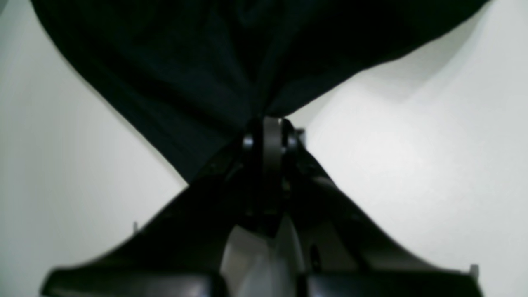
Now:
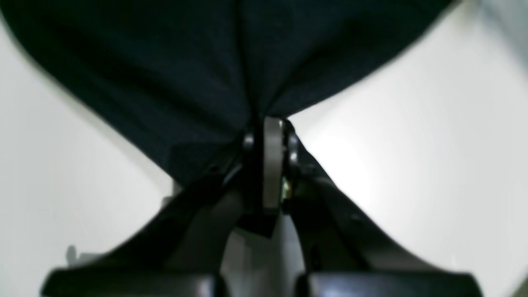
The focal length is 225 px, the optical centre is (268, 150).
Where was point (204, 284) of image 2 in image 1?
on the gripper
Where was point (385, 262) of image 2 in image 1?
on the gripper
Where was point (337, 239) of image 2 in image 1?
on the gripper
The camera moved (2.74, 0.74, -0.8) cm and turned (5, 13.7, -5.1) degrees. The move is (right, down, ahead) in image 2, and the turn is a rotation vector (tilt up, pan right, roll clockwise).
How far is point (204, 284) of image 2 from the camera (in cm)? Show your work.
Same point in image 1: it moves with the camera, so can't triangulate
Estimated depth ≈ 3.7 cm
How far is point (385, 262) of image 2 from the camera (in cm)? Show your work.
Same point in image 1: it moves with the camera, so can't triangulate
Estimated depth ≈ 5.0 cm
